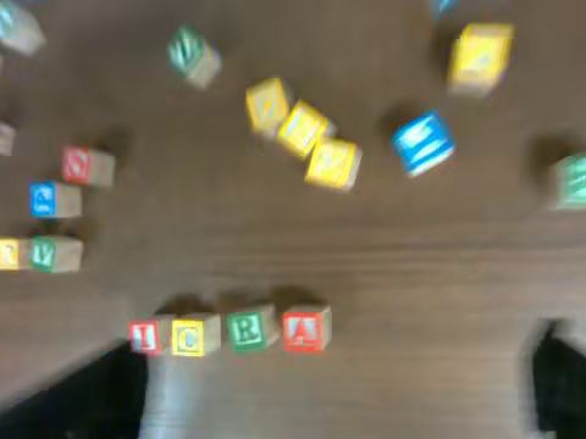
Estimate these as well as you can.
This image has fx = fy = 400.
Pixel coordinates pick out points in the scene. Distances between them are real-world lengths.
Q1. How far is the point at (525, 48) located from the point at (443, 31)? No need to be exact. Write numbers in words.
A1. six centimetres

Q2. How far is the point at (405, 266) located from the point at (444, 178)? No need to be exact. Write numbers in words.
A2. eight centimetres

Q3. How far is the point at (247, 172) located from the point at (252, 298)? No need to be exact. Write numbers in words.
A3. eleven centimetres

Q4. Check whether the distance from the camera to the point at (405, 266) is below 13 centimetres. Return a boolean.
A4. false

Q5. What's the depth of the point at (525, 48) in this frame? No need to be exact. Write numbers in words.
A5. twenty-eight centimetres

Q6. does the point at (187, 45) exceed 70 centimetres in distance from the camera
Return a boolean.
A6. false

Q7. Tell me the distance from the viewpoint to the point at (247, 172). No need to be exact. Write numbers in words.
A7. thirty-six centimetres

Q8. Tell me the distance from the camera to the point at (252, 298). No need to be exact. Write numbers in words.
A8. thirty-five centimetres

